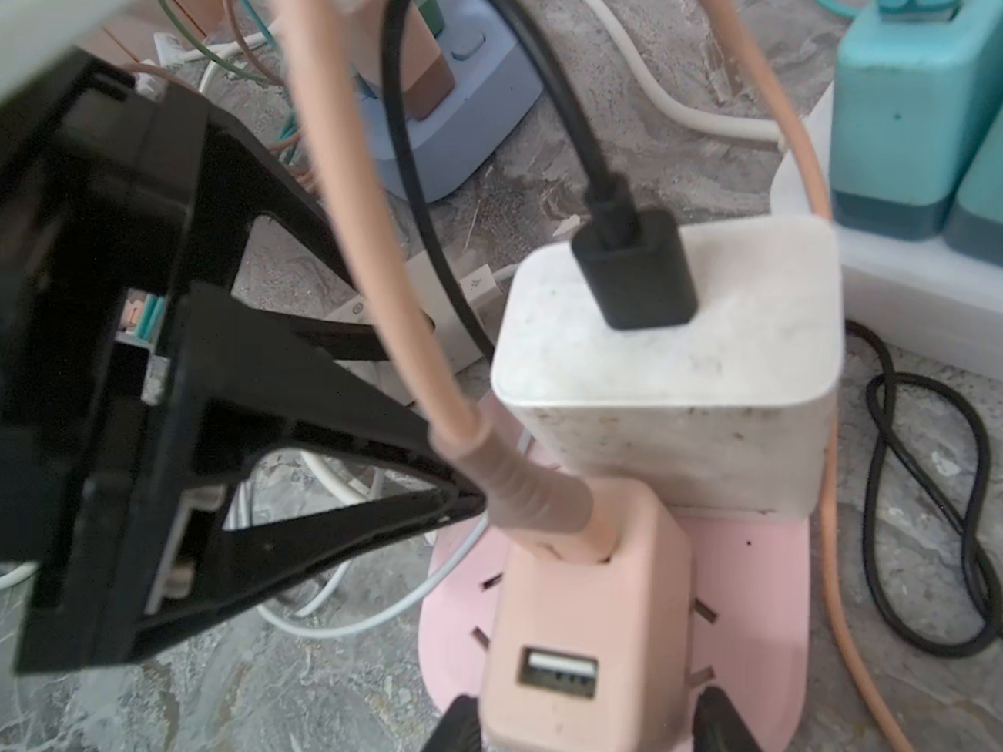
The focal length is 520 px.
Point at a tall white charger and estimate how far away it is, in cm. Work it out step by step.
Position in the image: (699, 408)
Endpoints: (494, 362), (841, 368)
Size in pixels = sqrt((841 - 494)**2 + (368 - 362)**2) = 347 px
Real size ~ 5.8 cm
Depth = focal length * real size / size in pixels = 520 * 5.8 / 347 = 8.7 cm
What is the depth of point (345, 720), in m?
0.169
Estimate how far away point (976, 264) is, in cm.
12.2
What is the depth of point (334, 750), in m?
0.166
